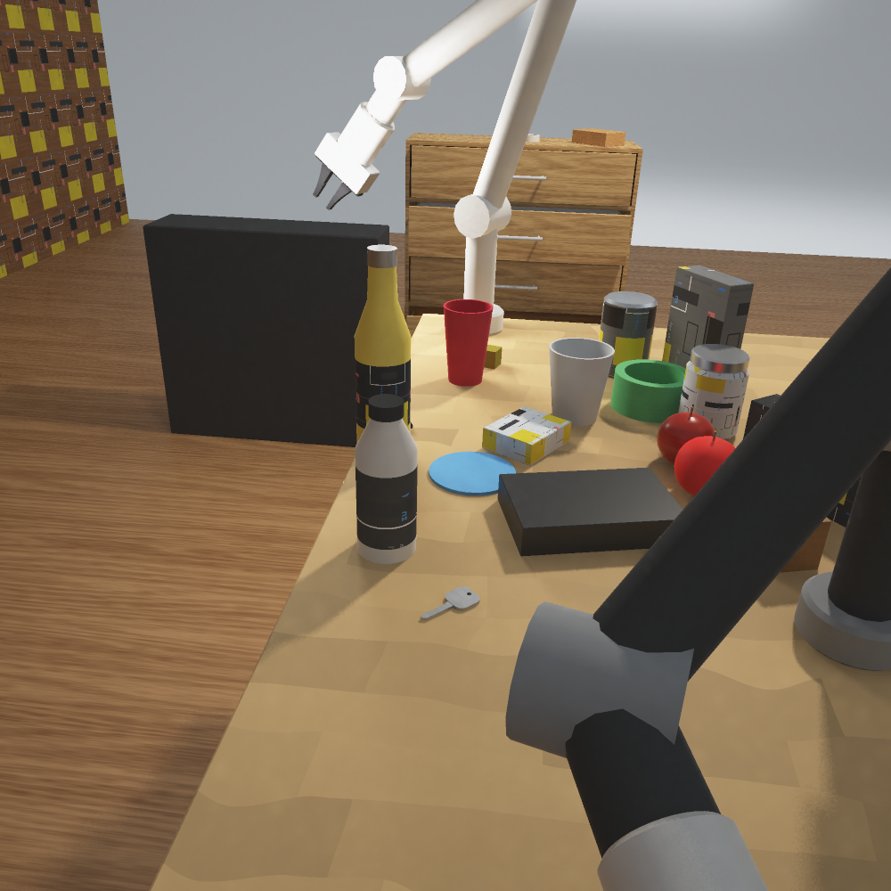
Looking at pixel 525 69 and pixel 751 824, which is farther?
pixel 525 69

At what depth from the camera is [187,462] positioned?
231.2 cm

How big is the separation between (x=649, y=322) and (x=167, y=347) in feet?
5.51

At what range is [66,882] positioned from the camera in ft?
3.77

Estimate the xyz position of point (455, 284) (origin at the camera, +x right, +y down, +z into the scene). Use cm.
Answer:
(3.3, -52.3, 258.0)

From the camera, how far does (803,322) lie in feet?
12.30

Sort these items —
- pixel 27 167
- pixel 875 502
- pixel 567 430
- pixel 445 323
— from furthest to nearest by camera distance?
pixel 27 167 > pixel 445 323 > pixel 567 430 > pixel 875 502

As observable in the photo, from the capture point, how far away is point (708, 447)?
31.50 inches

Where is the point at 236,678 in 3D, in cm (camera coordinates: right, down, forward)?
(-40.3, 44.9, 153.0)

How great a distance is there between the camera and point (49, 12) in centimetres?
432.2

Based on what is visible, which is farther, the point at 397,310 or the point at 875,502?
the point at 397,310

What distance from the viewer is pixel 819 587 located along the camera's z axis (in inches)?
24.96

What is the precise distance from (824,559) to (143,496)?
181.8 centimetres

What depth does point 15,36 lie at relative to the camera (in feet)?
13.25

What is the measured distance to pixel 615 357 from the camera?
43.86 inches

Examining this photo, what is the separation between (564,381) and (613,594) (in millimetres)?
606

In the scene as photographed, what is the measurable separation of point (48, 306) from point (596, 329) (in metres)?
3.12
